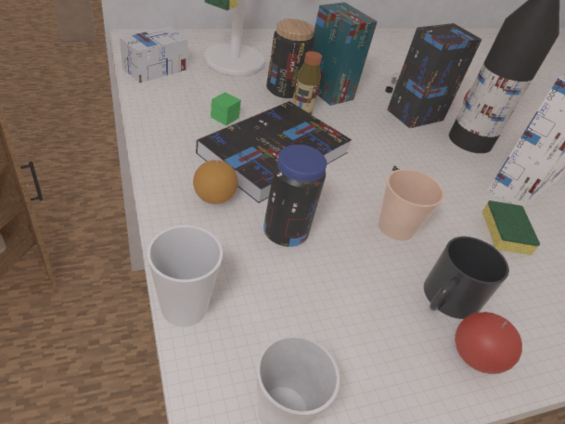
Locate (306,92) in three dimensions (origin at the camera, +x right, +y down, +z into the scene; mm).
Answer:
(45, -230, 884)

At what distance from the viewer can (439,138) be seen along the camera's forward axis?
95.0 cm

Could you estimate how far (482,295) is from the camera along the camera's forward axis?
1.929ft

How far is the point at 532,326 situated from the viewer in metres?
0.64

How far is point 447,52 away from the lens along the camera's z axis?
858 mm

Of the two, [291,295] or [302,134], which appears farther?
[302,134]

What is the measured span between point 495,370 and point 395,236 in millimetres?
235

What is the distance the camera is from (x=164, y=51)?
0.93 metres

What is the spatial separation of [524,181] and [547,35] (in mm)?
236

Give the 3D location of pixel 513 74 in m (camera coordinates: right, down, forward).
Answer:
(0.396, -0.236, 0.819)

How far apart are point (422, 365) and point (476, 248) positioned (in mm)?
179

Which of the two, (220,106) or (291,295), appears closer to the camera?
(291,295)

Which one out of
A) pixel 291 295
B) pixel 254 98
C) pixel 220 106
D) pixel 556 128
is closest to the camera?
pixel 291 295

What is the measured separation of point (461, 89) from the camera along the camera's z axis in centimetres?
112.9

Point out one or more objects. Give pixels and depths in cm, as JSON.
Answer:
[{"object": "cup", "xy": [403, 212], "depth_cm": 66.7}, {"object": "box", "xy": [432, 73], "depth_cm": 87.8}]

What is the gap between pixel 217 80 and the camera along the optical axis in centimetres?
98.9

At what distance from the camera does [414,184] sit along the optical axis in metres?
0.72

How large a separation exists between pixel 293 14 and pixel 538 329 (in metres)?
0.96
